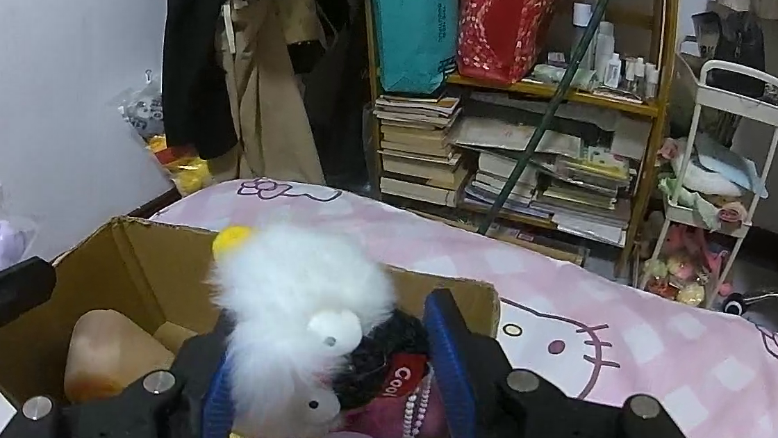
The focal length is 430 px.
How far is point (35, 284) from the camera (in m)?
0.129
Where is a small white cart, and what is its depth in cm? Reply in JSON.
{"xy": [676, 215], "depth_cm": 61.3}
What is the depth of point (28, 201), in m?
0.922
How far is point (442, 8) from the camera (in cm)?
81.5
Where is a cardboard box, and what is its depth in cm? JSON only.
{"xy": [143, 269], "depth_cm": 28.2}
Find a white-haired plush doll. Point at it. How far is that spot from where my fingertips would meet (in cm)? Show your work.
Where the fingertips would meet: pixel (343, 308), depth ≈ 12.9 cm
White-haired plush doll: pixel (305, 294), depth ≈ 9.8 cm
Ahead = object depth - fingertip depth = 9.8 - 12.9 = -3.1 cm
Right of the fingertips ≈ -0.9 cm
Down from the fingertips ≈ -1.2 cm
Straight-line distance = sqrt(ahead^2 + right^2 + down^2) = sqrt((-3.1)^2 + (-0.9)^2 + (-1.2)^2) = 3.4 cm
